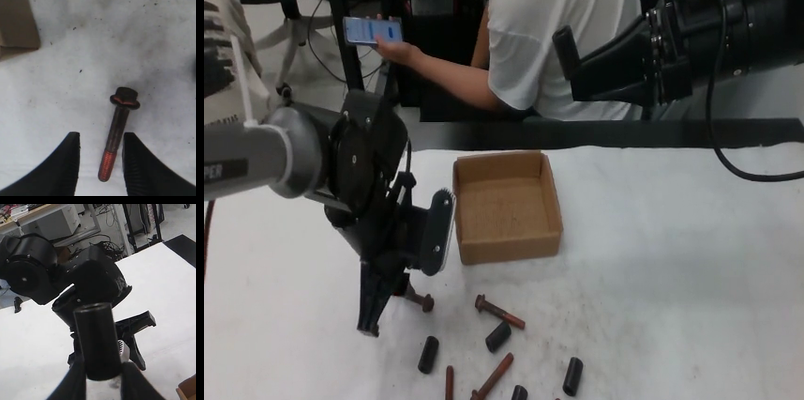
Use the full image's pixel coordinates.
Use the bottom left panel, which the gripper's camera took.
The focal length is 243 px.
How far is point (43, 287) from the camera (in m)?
0.320
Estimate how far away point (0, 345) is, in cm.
66.2
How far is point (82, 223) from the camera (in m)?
3.318
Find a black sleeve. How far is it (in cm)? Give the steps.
Position in the image: (96, 335)
Opposite edges: (91, 304), (106, 379)
Apparent span = sqrt((106 - 91)^2 + (379 - 304)^2) = 76 px
Physical span: about 3.5 cm
Distance from the camera = focal length * physical span / apparent span = 243 * 3.5 / 76 = 11.2 cm
